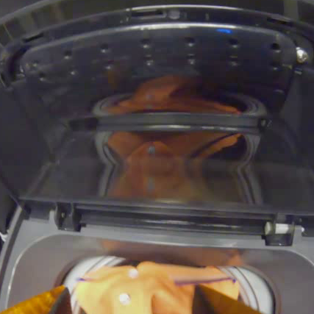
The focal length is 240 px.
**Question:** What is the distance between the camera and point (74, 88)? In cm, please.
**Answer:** 12.6

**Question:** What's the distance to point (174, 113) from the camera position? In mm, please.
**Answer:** 135

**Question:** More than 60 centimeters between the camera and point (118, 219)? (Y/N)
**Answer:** N.

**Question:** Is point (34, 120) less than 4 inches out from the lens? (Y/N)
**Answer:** N.

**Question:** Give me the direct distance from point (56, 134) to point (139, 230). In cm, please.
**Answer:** 13.6

